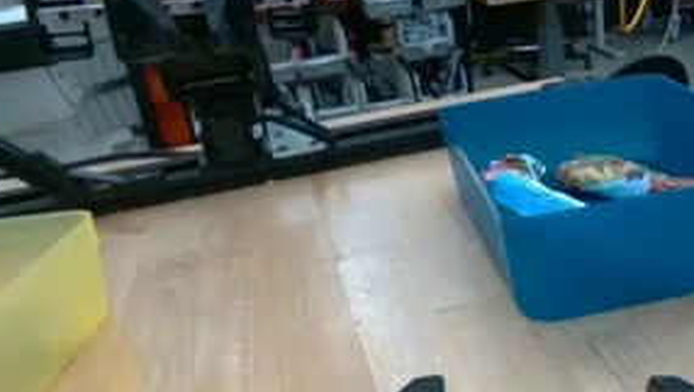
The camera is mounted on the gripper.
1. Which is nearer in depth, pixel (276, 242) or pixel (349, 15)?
pixel (276, 242)
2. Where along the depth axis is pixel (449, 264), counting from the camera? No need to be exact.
53 cm
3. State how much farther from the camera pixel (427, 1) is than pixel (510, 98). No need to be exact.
148 cm
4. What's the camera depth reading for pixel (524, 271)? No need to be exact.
42 cm
